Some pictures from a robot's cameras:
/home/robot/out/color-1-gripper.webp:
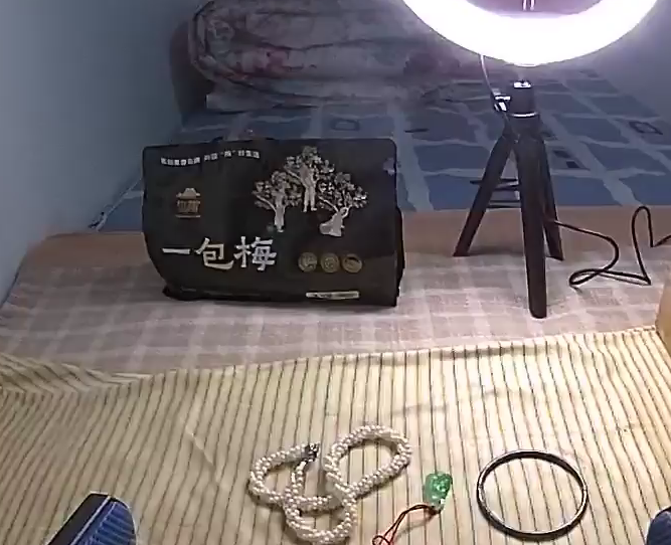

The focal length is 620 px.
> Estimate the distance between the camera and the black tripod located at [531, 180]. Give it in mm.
Approximately 525 millimeters
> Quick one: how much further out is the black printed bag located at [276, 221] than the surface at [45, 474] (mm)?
Approximately 156 millimeters
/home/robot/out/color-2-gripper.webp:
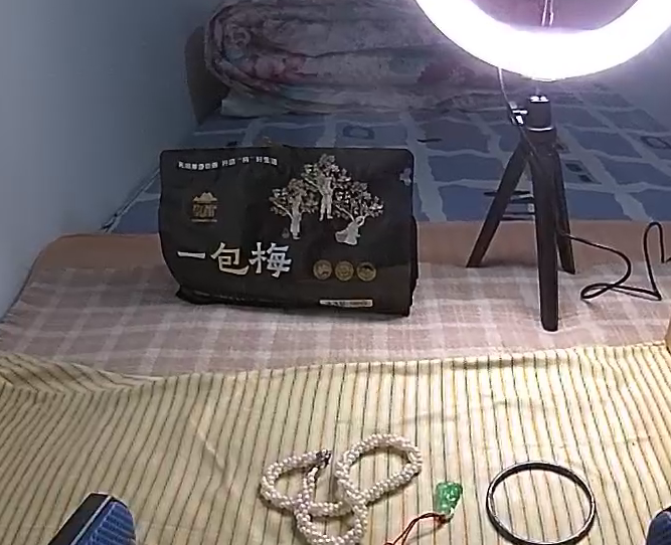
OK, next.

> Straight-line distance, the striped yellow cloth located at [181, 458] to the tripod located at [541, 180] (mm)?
Approximately 378 millimeters
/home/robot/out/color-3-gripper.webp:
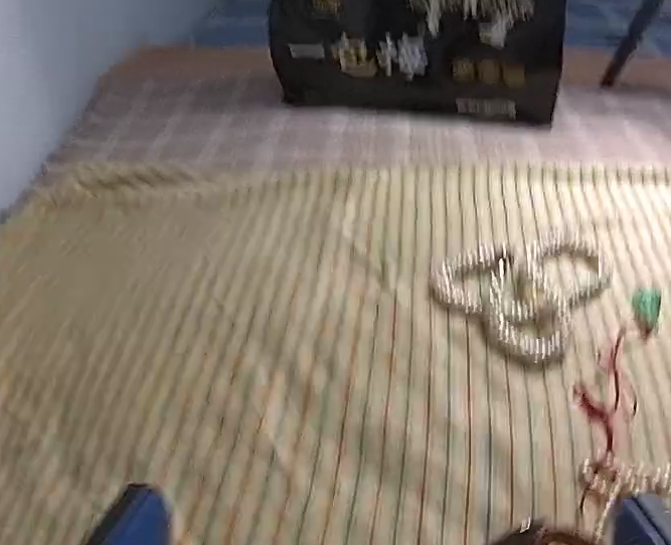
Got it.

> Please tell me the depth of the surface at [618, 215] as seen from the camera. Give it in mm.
Approximately 376 millimeters
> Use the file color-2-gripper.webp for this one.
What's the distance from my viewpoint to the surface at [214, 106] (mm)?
Approximately 1353 millimeters
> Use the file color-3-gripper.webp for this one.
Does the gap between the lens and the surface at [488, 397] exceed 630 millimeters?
No
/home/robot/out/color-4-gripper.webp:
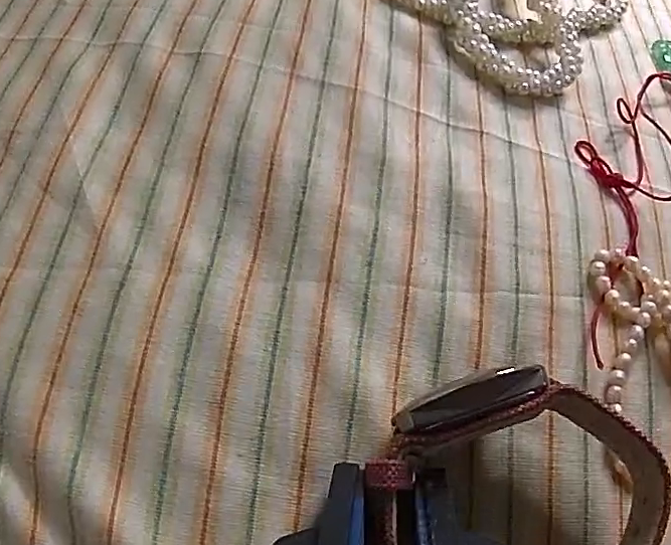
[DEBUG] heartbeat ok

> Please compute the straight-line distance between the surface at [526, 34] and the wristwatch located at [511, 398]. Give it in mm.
Approximately 140 millimeters
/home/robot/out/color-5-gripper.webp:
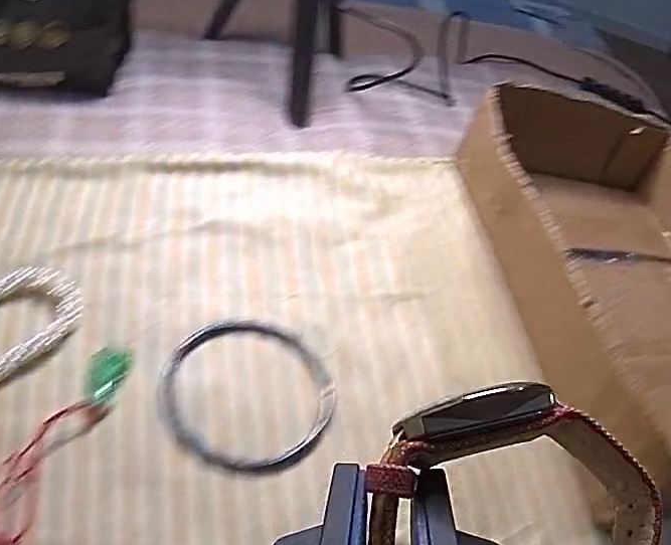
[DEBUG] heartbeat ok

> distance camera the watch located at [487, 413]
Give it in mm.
Approximately 112 millimeters
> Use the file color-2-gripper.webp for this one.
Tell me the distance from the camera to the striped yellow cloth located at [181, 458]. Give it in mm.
Approximately 410 millimeters
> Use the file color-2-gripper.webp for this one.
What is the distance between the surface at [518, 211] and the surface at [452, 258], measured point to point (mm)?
Approximately 196 millimeters
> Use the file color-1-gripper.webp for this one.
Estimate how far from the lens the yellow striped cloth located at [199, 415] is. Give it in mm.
Approximately 441 millimeters
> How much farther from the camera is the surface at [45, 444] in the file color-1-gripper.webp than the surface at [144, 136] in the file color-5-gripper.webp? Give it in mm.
60 millimeters
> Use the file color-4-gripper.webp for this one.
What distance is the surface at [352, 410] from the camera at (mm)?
Approximately 130 millimeters
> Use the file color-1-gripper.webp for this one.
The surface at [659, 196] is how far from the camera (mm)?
Approximately 782 millimeters
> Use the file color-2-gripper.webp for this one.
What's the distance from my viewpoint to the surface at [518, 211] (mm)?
Approximately 792 millimeters
